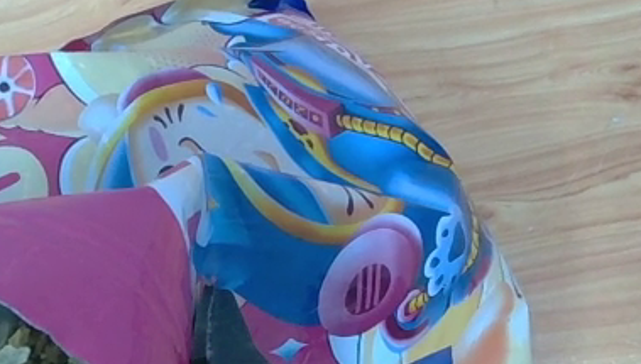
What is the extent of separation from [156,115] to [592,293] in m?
0.304

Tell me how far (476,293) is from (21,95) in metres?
0.143

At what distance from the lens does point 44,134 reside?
5.74 inches

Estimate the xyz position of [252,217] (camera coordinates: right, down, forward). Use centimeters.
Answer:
(-1.5, 0.8, 15.4)

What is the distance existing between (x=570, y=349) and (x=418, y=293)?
9.02 inches

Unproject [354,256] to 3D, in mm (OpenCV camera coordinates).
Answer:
(7, 18, 175)

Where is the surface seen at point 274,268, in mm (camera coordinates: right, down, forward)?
(-10, 19, 156)

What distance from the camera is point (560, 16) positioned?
41.9cm

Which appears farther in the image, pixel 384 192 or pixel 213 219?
pixel 384 192

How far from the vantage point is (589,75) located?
413 millimetres

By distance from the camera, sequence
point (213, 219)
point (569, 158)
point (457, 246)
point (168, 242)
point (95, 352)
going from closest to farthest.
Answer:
point (95, 352), point (168, 242), point (213, 219), point (457, 246), point (569, 158)

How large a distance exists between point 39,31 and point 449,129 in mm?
256

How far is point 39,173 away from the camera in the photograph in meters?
0.138

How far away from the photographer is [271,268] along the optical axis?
0.511 feet

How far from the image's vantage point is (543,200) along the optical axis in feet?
1.331

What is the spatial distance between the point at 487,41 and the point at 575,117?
0.204ft

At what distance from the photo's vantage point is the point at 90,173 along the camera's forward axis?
143 millimetres

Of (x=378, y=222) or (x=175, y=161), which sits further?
(x=378, y=222)

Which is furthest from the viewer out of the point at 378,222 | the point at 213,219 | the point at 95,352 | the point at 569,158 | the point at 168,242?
the point at 569,158

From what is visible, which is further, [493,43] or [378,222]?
[493,43]

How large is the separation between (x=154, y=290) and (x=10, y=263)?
0.80 inches

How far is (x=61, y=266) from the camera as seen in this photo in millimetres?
93

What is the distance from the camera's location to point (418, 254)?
0.638ft
